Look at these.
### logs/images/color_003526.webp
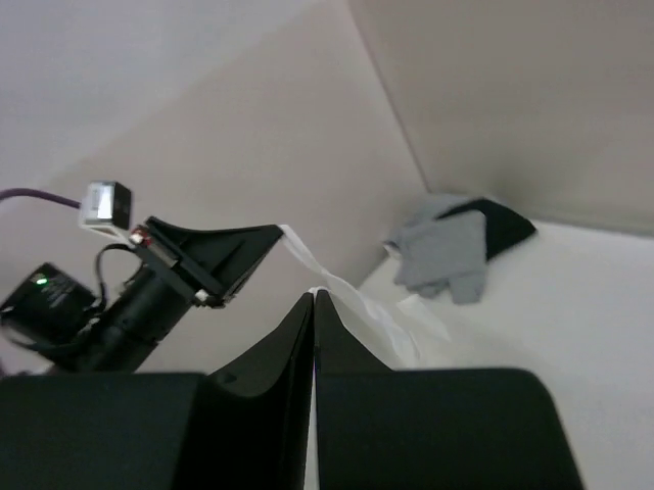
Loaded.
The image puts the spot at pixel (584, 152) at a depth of 67.7 cm.
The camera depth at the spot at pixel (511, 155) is 80.1 cm.
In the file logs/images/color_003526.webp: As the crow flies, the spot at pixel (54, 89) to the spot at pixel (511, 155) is 81.4 cm.
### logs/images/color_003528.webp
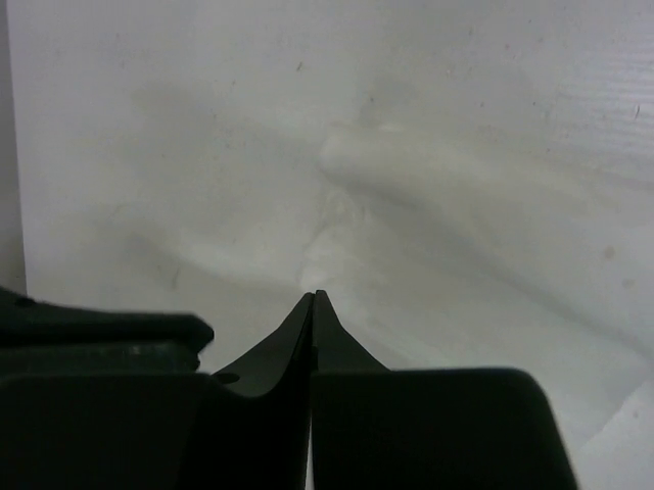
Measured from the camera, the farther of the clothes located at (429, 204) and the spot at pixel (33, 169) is the spot at pixel (33, 169).
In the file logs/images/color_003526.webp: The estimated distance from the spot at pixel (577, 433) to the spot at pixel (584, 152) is 45.1 cm.
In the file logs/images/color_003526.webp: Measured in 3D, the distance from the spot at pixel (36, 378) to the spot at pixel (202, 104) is 78.7 cm.
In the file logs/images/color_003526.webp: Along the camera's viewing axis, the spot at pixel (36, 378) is 3.5 cm out.
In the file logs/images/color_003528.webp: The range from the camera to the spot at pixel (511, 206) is 19.4 cm.
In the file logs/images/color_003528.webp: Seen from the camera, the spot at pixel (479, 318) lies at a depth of 21.1 cm.
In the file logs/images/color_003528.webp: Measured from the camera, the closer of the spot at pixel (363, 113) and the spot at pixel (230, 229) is the spot at pixel (363, 113).
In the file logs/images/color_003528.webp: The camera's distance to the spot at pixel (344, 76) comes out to 23.0 cm.
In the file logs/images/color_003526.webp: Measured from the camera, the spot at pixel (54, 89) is 61.4 cm away.
